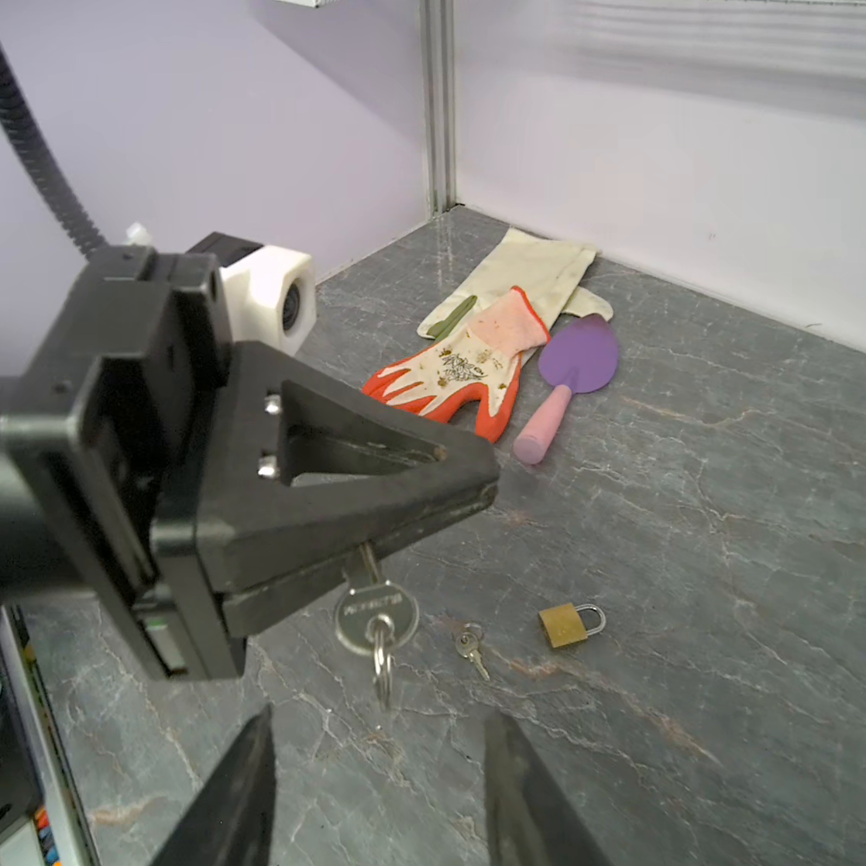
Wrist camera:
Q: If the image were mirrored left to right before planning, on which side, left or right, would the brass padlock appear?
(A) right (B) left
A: (B) left
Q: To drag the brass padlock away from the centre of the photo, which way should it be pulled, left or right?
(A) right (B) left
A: (A) right
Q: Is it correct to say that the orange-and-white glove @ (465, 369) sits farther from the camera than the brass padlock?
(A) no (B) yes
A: (B) yes
